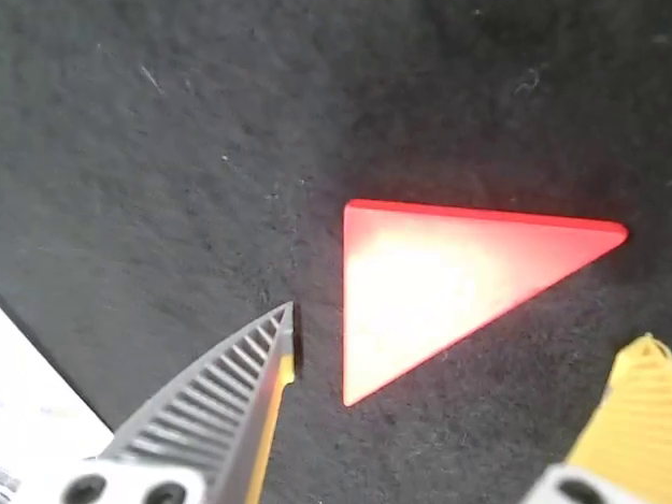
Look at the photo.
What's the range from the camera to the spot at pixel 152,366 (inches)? I'd estimate 8 inches.
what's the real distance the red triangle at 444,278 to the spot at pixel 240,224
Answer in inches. Somewhere around 3 inches.
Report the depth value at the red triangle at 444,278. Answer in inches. Somewhere near 6 inches.
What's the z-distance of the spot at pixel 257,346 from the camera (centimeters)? Estimated at 11 centimeters.
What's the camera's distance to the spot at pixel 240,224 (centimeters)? Around 16 centimeters.
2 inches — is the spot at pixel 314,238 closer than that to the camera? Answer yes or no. no
